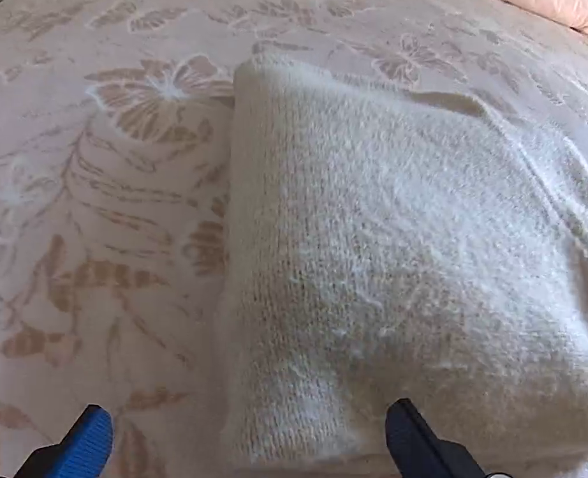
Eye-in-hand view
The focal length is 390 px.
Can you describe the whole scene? A fuzzy, pale knitted item lies folded on a light cover printed with butterflies and leaves in a tan-pink shade. Two blue and black gripper tips reach in from the bottom edge, and a bit of something pink shows in the top right corner.
Measure how far the spot at pixel column 285, row 283 and the cream knitted sweater at column 407, row 264 are from each other. Report lengths in centimetres. Leave out the unit. 4.3
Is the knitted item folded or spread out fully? Folded
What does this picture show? It shows a folded, cream-coloured knitted item on a butterfly and leaf print cover, with two blue-tipped gripper fingers at the bottom of the view.
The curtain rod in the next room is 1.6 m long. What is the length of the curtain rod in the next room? 1.6 m
